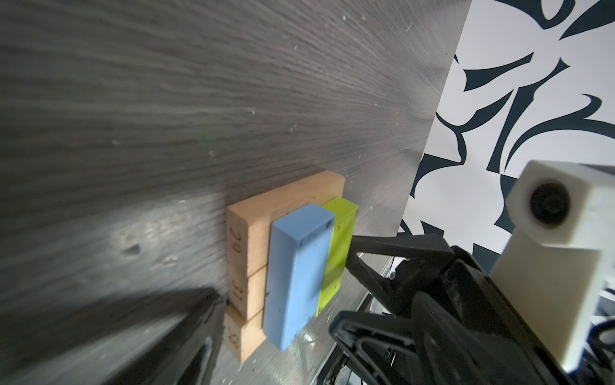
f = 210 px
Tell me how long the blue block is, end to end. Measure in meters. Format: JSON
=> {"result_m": 0.066}
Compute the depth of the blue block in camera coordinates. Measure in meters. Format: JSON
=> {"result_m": 0.085}
